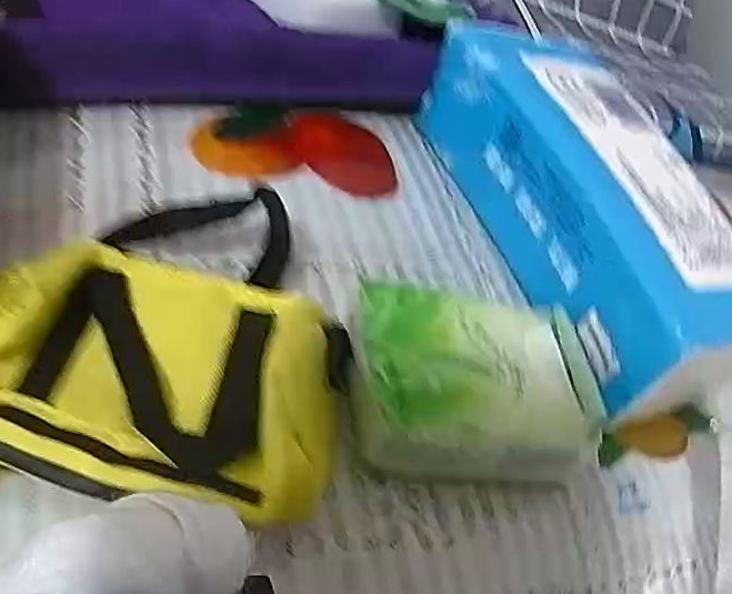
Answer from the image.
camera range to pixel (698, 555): 22 centimeters
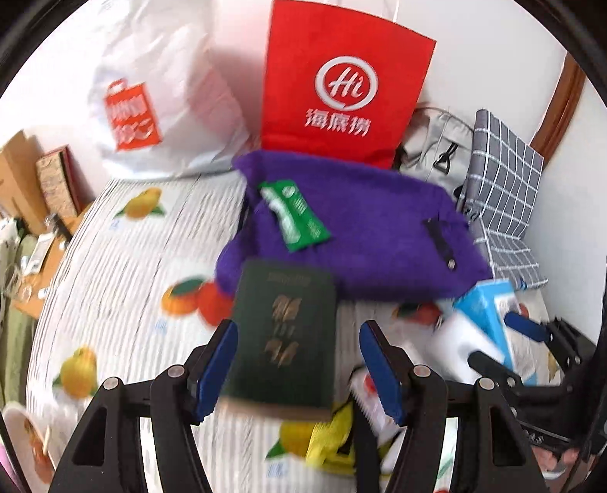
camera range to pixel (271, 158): 33 centimeters
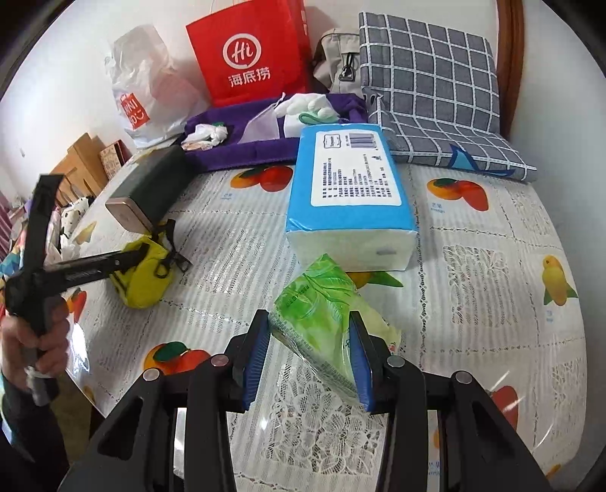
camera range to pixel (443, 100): 28 centimeters
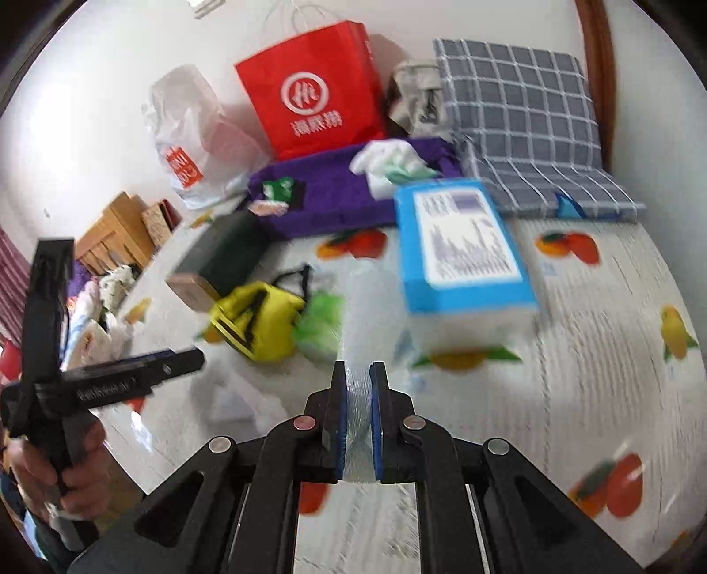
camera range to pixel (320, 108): 39 centimeters
